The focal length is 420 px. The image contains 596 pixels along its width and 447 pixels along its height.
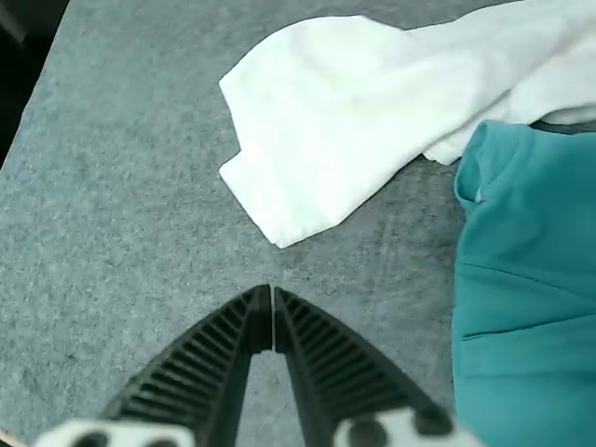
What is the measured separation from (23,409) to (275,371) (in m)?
0.217

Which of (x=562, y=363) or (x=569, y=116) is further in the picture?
(x=569, y=116)

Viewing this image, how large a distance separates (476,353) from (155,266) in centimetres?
24.2

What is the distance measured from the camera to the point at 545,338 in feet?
0.818

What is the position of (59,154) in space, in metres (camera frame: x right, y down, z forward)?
(-0.221, -0.066, 0.394)

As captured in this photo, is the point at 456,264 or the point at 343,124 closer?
the point at 456,264

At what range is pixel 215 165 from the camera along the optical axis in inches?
13.66

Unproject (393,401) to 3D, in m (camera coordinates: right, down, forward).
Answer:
(0.019, 0.035, 0.083)

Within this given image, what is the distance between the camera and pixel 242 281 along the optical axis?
1.043ft

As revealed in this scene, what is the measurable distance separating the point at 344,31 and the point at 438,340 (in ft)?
0.742

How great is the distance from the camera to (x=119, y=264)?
0.349m

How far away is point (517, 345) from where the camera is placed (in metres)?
0.251

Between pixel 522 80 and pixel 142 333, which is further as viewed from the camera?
pixel 142 333

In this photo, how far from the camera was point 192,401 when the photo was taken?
0.084m

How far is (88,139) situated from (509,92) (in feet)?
1.135

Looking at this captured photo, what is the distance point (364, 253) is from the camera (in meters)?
0.299

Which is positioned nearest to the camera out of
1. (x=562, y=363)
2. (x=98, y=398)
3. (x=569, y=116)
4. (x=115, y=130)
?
(x=562, y=363)

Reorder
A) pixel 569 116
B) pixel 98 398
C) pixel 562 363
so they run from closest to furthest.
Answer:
pixel 562 363
pixel 569 116
pixel 98 398

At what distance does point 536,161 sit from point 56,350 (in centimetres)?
37.8

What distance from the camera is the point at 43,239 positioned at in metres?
0.376

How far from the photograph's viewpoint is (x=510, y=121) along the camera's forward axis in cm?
26.0

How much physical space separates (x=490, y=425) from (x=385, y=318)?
0.085 meters

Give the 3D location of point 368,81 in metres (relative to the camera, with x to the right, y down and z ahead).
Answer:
(0.050, -0.099, 0.291)
